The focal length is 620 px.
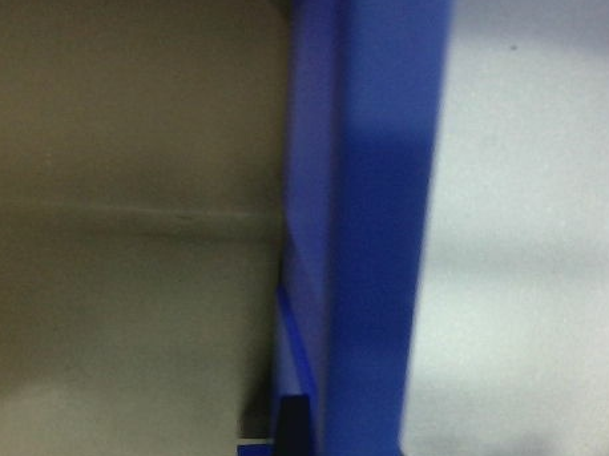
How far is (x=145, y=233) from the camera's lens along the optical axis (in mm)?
171

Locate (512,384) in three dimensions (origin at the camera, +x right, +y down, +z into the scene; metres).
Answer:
(0.066, 0.050, 0.198)

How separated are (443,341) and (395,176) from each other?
11.1 centimetres

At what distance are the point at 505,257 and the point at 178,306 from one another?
9.7 centimetres

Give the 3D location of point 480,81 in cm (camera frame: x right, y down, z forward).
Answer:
(4.6, -3.8, 16.5)

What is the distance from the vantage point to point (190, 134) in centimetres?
16.4

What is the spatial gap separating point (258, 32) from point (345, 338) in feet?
0.301

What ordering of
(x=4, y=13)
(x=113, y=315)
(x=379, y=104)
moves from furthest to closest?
(x=113, y=315)
(x=4, y=13)
(x=379, y=104)

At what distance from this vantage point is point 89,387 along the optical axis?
0.605ft

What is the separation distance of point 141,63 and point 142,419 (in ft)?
0.355

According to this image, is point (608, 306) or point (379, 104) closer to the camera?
point (379, 104)

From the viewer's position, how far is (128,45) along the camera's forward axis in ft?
0.510

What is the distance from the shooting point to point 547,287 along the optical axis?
0.615 feet

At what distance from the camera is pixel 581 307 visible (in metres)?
0.191

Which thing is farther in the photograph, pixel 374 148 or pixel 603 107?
pixel 603 107

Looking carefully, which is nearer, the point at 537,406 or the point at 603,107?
the point at 603,107

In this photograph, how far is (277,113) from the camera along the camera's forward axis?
6.52 inches

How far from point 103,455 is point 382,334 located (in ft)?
0.436

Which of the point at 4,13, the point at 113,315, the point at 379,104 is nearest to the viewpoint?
the point at 379,104

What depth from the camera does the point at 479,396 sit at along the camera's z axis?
7.78 inches

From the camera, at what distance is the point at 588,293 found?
0.622ft

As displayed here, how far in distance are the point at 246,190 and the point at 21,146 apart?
0.200ft

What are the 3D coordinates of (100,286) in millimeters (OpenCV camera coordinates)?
(-59, 17, 175)
